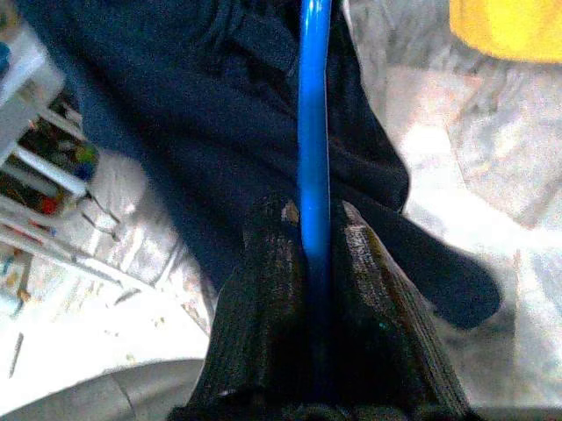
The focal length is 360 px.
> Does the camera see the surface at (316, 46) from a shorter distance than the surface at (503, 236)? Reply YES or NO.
YES.
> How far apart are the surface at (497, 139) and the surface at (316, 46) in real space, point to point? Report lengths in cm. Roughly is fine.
95 cm.
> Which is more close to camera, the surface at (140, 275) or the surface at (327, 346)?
The surface at (327, 346).
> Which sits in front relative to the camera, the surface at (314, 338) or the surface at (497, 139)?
The surface at (314, 338).
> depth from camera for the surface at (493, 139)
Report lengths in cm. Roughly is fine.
87 cm.
